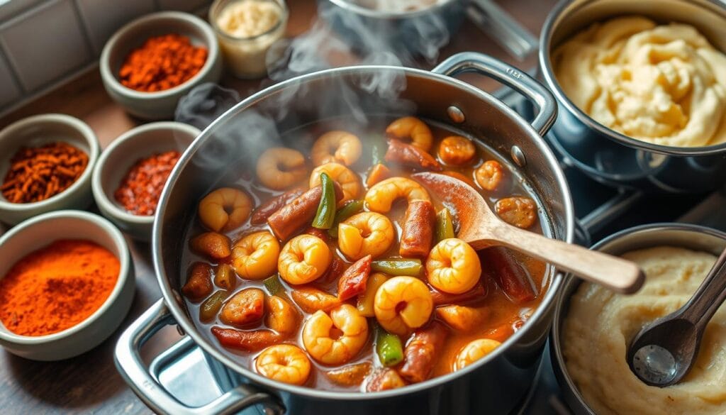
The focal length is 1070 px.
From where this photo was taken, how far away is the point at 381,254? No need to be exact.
Approximately 29 inches.

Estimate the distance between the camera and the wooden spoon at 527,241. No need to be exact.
Approximately 26 inches.

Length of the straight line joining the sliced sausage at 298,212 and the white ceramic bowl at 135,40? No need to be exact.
Approximately 11 inches.

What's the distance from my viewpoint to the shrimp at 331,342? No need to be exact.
Approximately 27 inches.

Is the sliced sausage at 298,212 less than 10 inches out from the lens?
No.

